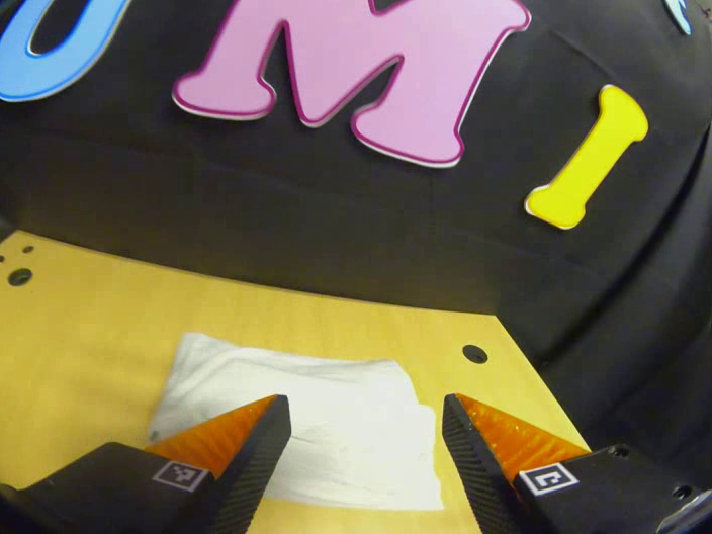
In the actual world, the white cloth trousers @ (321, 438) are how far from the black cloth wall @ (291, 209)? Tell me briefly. ~322mm
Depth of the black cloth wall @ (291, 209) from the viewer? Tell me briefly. 417mm.
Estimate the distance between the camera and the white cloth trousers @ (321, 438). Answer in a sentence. The depth is 308mm.
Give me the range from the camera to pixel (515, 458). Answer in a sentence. I'd estimate 78mm.
